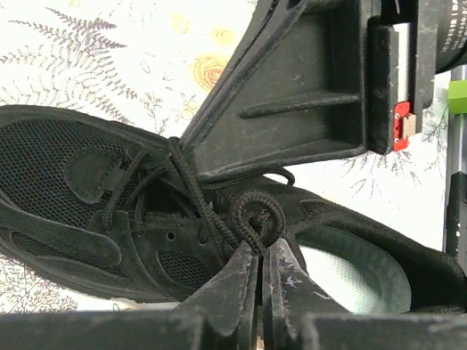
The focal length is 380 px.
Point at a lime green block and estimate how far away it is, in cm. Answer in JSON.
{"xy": [462, 87], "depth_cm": 40.0}
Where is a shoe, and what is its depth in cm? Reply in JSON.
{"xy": [85, 199], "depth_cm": 17.7}
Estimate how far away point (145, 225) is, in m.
0.176
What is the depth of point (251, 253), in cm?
11.9
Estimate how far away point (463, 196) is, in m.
0.365
